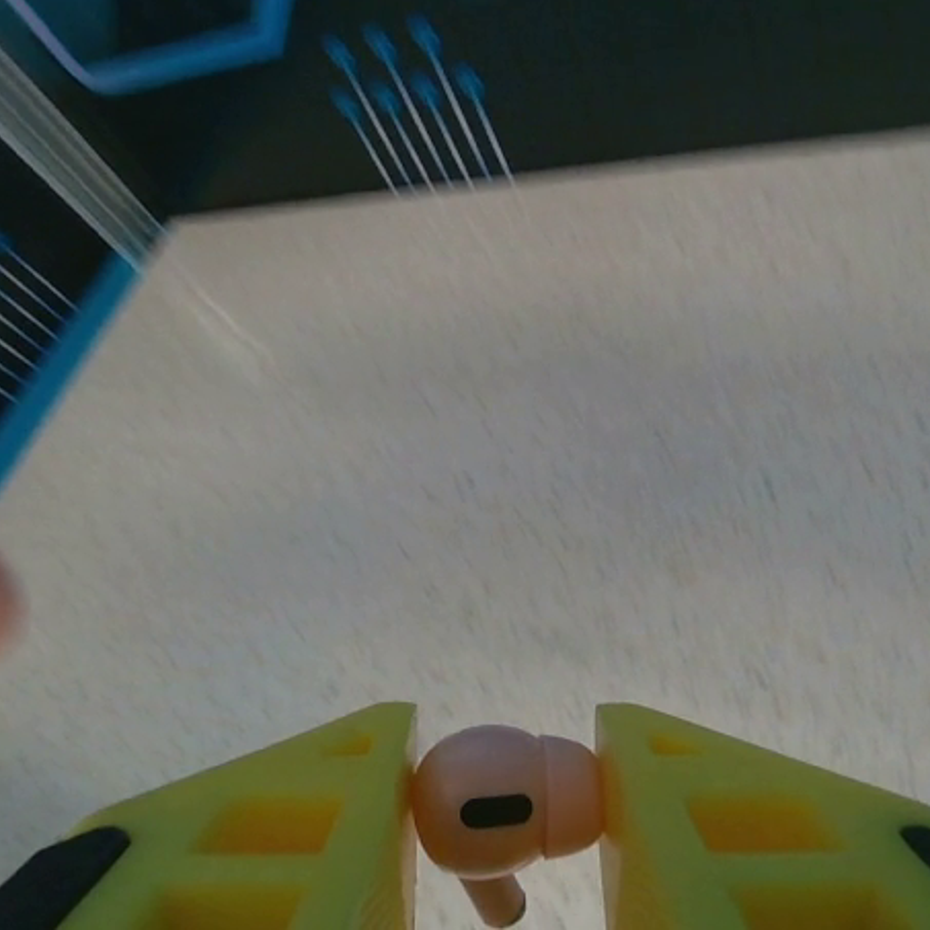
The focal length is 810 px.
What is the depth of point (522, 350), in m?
0.526
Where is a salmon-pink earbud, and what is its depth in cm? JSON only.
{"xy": [504, 797], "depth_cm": 8.1}
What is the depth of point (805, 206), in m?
0.504
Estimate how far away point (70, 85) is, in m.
0.698
